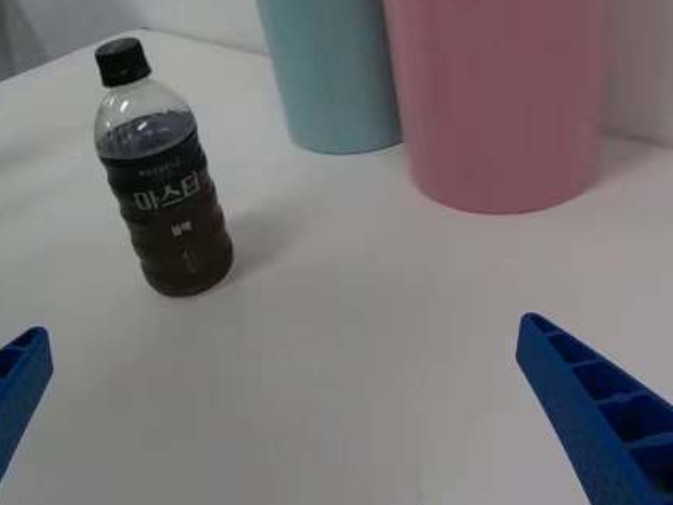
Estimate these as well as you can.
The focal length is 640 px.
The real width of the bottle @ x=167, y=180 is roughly 6.6 cm.
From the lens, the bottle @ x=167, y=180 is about 40.9 cm away.
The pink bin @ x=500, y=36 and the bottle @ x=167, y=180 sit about 23.3 cm from each other.
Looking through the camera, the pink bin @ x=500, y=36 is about 40.4 cm away.
